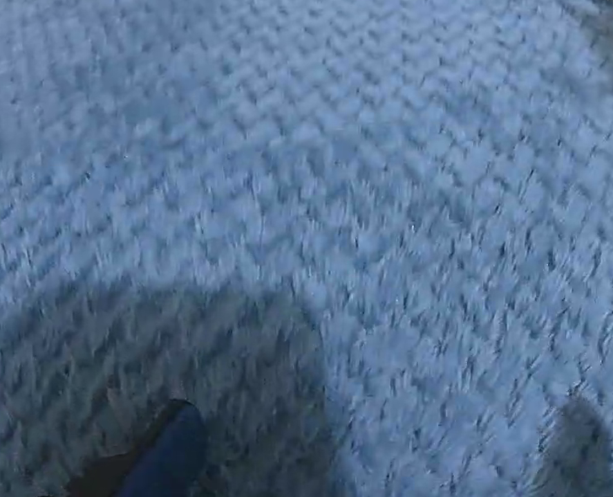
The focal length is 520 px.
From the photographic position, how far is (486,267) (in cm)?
14.3

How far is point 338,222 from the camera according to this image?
15.6cm

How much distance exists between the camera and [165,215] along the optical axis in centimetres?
16.2

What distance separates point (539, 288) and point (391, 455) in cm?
6.5

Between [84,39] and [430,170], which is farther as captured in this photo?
[84,39]

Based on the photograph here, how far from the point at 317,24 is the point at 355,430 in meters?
0.18

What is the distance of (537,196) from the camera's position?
0.518 ft

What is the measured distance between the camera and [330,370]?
0.420ft

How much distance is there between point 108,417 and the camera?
0.12 metres

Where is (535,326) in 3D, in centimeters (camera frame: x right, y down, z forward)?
(6.2, 2.1, 13.0)

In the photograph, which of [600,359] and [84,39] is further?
[84,39]

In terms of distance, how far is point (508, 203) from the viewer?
15.7cm

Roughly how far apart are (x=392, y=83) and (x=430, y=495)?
0.500ft

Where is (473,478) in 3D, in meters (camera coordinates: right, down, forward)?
(0.037, 0.054, 0.108)

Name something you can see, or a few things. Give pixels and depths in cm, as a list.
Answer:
- blue plush cloth (289,160): 17.3 cm

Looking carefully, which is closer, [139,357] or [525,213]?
[139,357]

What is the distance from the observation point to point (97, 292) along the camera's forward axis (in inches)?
5.76
